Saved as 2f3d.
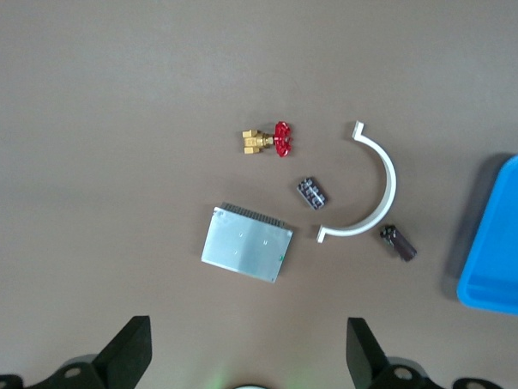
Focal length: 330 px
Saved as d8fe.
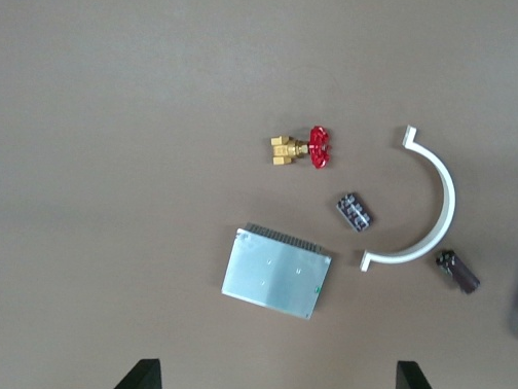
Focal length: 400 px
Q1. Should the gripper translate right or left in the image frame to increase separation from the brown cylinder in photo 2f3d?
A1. left

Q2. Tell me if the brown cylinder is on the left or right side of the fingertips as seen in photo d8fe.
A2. right

